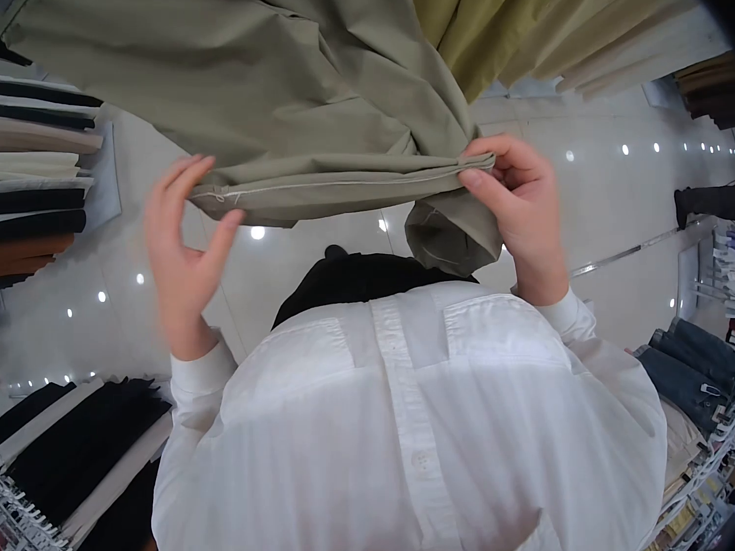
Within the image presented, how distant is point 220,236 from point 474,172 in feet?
0.60

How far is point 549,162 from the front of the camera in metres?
0.18

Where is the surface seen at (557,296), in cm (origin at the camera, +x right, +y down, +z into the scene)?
(18.4, 1.9, 24.9)

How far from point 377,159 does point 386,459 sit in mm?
182

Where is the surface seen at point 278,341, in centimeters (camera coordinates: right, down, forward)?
(-6.1, 4.5, 19.8)

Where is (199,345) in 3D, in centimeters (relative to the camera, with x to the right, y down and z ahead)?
(-15.3, 6.4, 24.0)

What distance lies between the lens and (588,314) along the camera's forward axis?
0.941 ft

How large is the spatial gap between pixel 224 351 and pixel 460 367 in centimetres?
24.8

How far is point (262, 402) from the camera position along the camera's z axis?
173 mm

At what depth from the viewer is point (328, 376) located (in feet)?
0.58

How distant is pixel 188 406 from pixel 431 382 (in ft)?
0.87

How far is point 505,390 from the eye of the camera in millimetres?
158

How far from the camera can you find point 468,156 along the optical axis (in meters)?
0.17

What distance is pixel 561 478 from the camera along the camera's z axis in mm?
116

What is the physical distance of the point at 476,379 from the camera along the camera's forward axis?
16.6cm

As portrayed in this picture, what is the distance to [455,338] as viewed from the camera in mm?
180
